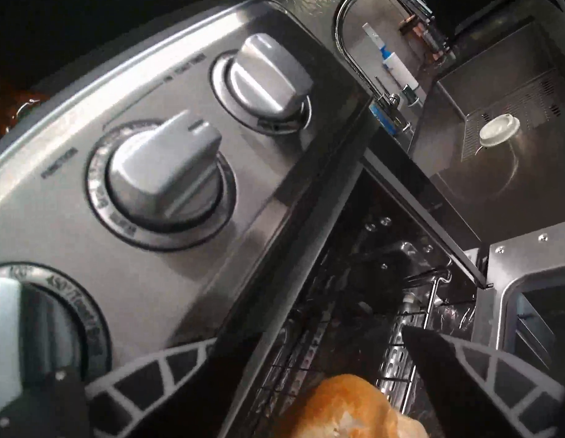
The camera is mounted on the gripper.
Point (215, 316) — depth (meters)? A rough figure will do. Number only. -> 0.10
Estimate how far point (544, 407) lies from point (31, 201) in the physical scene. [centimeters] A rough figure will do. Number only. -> 15
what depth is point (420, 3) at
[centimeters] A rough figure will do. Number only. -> 72
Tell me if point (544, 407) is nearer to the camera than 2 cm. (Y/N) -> N
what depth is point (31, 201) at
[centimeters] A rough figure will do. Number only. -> 9
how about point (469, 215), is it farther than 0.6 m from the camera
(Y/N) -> N
